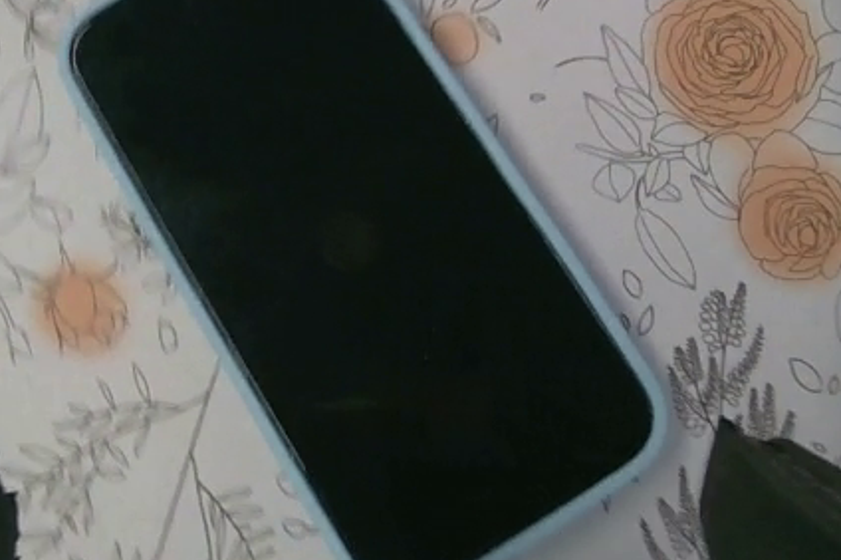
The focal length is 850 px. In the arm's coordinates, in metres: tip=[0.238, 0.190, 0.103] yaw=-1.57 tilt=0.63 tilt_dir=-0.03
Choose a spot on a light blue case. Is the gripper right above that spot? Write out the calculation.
Light blue case: at (518, 543)
Where the gripper would land: (370, 430)
Gap right in the picture ≈ 0.031 m
Gap up in the picture ≈ -0.023 m
Picture right, in the arm's axes = (cos(yaw), sin(yaw)) = (cos(-1.57), sin(-1.57)) = (0.001, -1.000)
Picture up, in the arm's axes = (-sin(yaw), cos(yaw)) = (1.000, 0.001)
Move = gap right × picture right + gap up × picture up = 0.031 × (0.001, -1.000) + (-0.023) × (1.000, 0.001) = (-0.023, -0.031) m
Target = tip + move = (0.238, 0.190) + (-0.023, -0.031) = (0.215, 0.159) m
Length of the move = √((-0.023)² + (-0.031)²) = 0.039 m
Lined up (within 0.02 m)? 0.039 ≥ 0.02, so no
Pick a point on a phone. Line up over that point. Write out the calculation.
Phone: at (443, 374)
Where the gripper would land: (370, 430)
Gap right in the picture ≈ 0.015 m
Gap up in the picture ≈ 0.012 m
Picture right, in the arm's axes = (cos(yaw), sin(yaw)) = (cos(-1.57), sin(-1.57)) = (0.001, -1.000)
Picture up, in the arm's axes = (-sin(yaw), cos(yaw)) = (1.000, 0.001)
Move = gap right × picture right + gap up × picture up = 0.015 × (0.001, -1.000) + 0.012 × (1.000, 0.001) = (0.012, -0.015) m
Target = tip + move = (0.238, 0.190) + (0.012, -0.015) = (0.250, 0.175) m
Length of the move = √(0.012² + (-0.015)²) = 0.019 m
Lined up before the move (within 0.02 m)? 0.019 < 0.02, so yes
